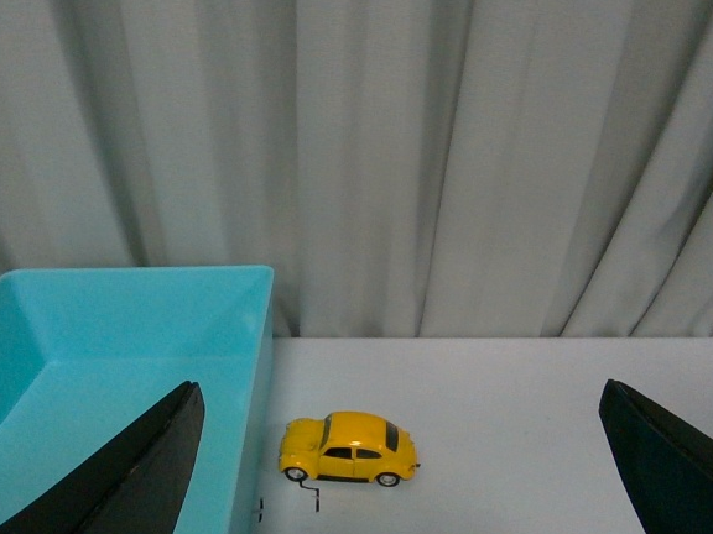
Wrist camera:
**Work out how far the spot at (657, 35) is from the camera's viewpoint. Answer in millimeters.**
Around 383 mm

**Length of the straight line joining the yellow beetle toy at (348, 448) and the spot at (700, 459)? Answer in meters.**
Around 0.305 m

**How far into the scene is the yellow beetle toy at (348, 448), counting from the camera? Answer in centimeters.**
Around 35.6 cm

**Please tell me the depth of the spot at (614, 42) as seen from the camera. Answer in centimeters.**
Around 36.7 cm

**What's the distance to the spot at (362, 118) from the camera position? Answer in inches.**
Around 15.4 in

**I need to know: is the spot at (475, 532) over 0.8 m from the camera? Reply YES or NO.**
NO

